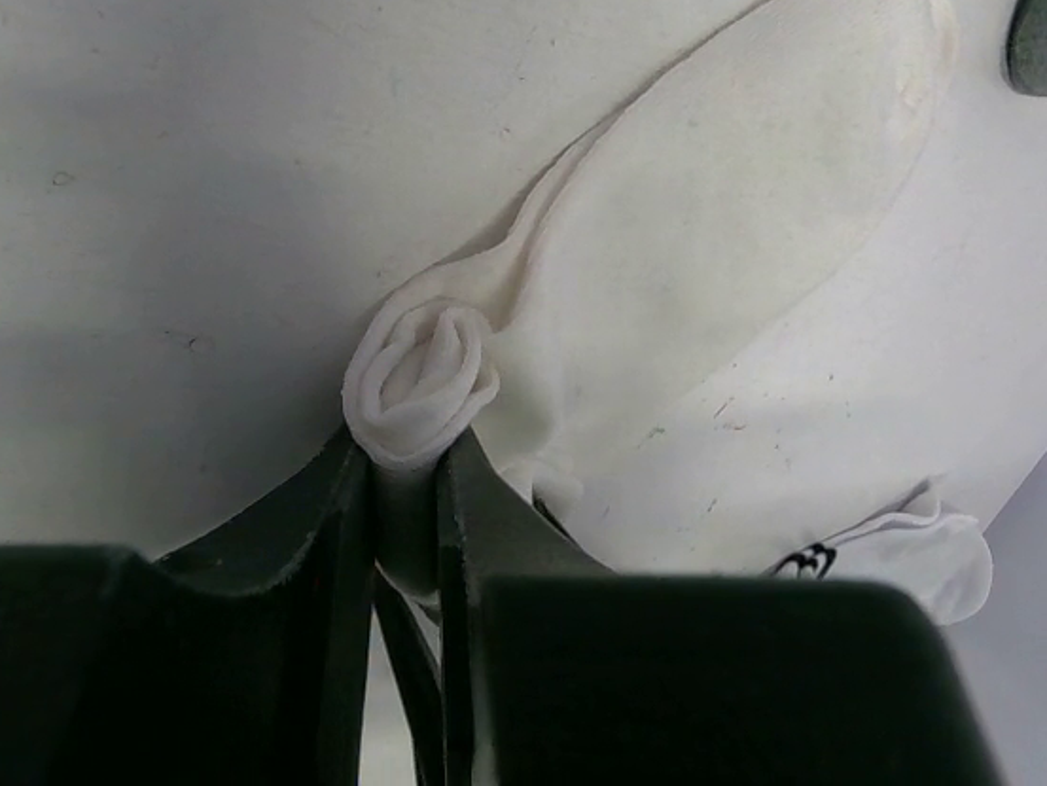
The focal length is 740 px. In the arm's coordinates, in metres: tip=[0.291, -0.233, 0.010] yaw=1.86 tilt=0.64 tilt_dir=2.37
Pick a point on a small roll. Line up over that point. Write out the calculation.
Small roll: at (423, 374)
Going straight down, the gripper lands at: (393, 407)
Gap right in the picture ≈ 0.002 m
Gap up in the picture ≈ 0.013 m
Picture right, in the arm's axes = (cos(yaw), sin(yaw)) = (cos(1.86), sin(1.86)) = (-0.285, 0.958)
Picture up, in the arm's axes = (-sin(yaw), cos(yaw)) = (-0.958, -0.285)
Move = gap right · picture right + gap up · picture up = 0.002 · (-0.285, 0.958) + 0.013 · (-0.958, -0.285) = (-0.013, -0.002) m
Target = tip + move = (0.291, -0.233) + (-0.013, -0.002) = (0.278, -0.235) m
Distance to move = √((-0.013)² + (-0.002)²) = 0.013 m
Lined up to begin with (within 0.02 m)? 0.013 < 0.02, so yes
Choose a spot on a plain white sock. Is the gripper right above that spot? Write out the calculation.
Plain white sock: at (726, 237)
Going straight down, the gripper lands at: (393, 407)
Gap right in the picture ≈ 0.088 m
Gap up in the picture ≈ 0.020 m
Picture right, in the arm's axes = (cos(yaw), sin(yaw)) = (cos(1.86), sin(1.86)) = (-0.285, 0.958)
Picture up, in the arm's axes = (-sin(yaw), cos(yaw)) = (-0.958, -0.285)
Move = gap right · picture right + gap up · picture up = 0.088 · (-0.285, 0.958) + 0.020 · (-0.958, -0.285) = (-0.044, 0.079) m
Target = tip + move = (0.291, -0.233) + (-0.044, 0.079) = (0.247, -0.154) m
Distance to move = √((-0.044)² + 0.079²) = 0.090 m
Lined up (within 0.02 m)? 0.090 ≥ 0.02, so no
